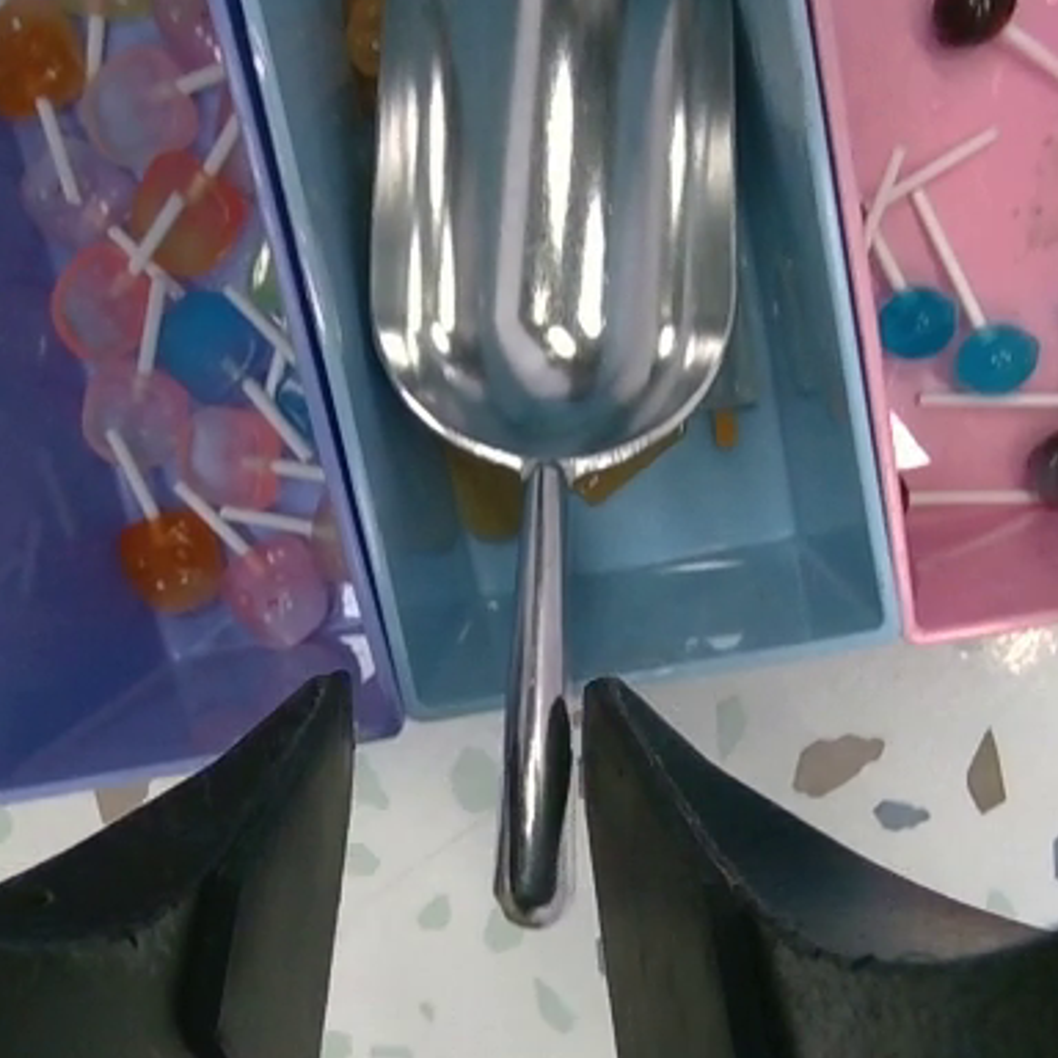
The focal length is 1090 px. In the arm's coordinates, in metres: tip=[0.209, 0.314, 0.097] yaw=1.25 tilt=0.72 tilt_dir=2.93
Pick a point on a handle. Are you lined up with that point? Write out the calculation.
Handle: at (541, 748)
Where the gripper would land, going straight down: (479, 663)
Offset right in the picture ~ 0.010 m
Offset up in the picture ~ -0.006 m
Picture right, in the arm's axes = (cos(yaw), sin(yaw)) = (cos(1.25), sin(1.25)) = (0.315, 0.949)
Picture up, in the arm's axes = (-sin(yaw), cos(yaw)) = (-0.949, 0.315)
Move = offset right * picture right + offset up * picture up = 0.010 * (0.315, 0.949) + (-0.006) * (-0.949, 0.315) = (0.009, 0.008) m
Target = tip + move = (0.209, 0.314) + (0.009, 0.008) = (0.218, 0.322) m
Length of the move = sqrt(0.009**2 + 0.008**2) = 0.012 m
Lined up (within 0.02 m)? 0.012 < 0.02, so yes
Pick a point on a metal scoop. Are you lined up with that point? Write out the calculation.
Metal scoop: at (552, 191)
Where the gripper would land, going straight down: (479, 663)
Offset right in the picture ~ 0.011 m
Offset up in the picture ~ 0.072 m
Picture right, in the arm's axes = (cos(yaw), sin(yaw)) = (cos(1.25), sin(1.25)) = (0.315, 0.949)
Picture up, in the arm's axes = (-sin(yaw), cos(yaw)) = (-0.949, 0.315)
Move = offset right * picture right + offset up * picture up = 0.011 * (0.315, 0.949) + 0.072 * (-0.949, 0.315) = (-0.065, 0.033) m
Target = tip + move = (0.209, 0.314) + (-0.065, 0.033) = (0.144, 0.347) m
Length of the move = sqrt((-0.065)**2 + 0.033**2) = 0.073 m
Lined up (within 0.02 m)? 0.073 >= 0.02, so no
